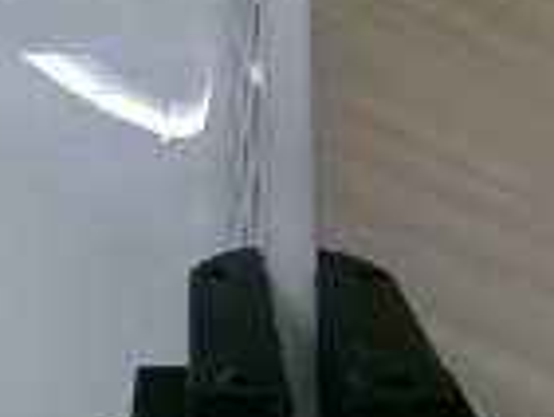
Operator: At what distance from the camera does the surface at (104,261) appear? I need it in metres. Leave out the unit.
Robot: 0.179
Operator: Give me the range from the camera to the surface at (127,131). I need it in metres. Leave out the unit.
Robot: 0.191
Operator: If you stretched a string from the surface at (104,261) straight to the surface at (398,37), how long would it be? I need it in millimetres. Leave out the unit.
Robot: 86
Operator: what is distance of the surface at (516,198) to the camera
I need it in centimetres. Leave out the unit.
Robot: 18.9
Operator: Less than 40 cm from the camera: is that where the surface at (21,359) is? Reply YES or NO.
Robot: YES
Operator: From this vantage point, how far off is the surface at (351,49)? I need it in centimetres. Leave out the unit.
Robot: 20.2
